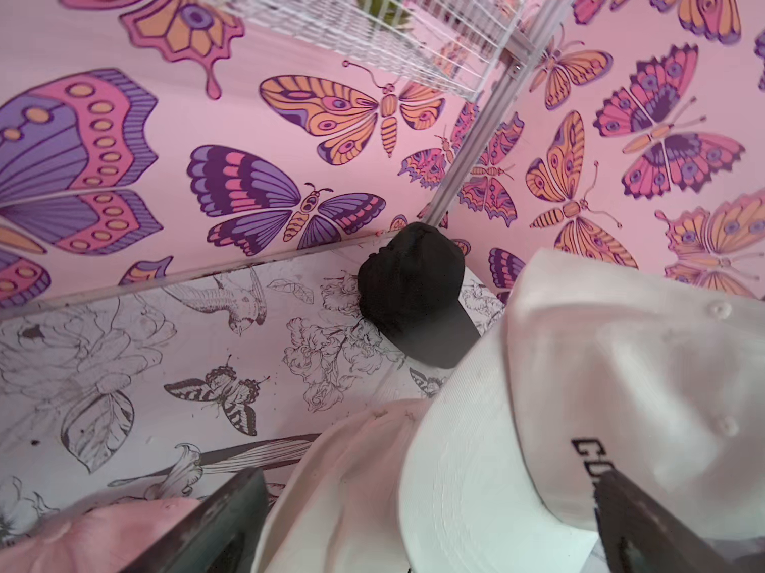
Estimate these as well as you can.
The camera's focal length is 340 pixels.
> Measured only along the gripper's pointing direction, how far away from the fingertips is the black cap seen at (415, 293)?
0.38 meters more.
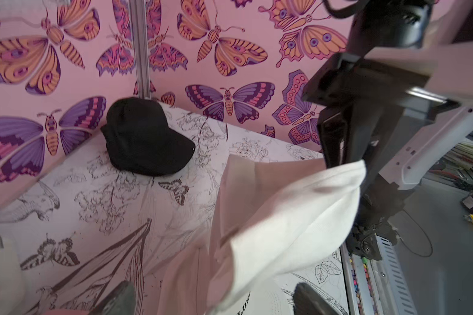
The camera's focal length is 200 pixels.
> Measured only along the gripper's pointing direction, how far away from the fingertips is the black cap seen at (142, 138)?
0.41 meters more.
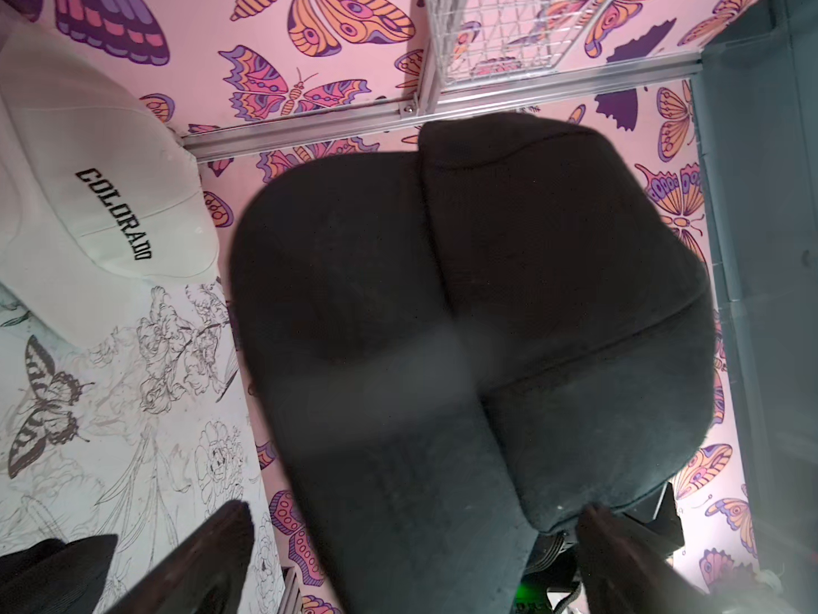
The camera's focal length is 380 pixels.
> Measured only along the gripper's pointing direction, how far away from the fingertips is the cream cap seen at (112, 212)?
0.24 meters more.
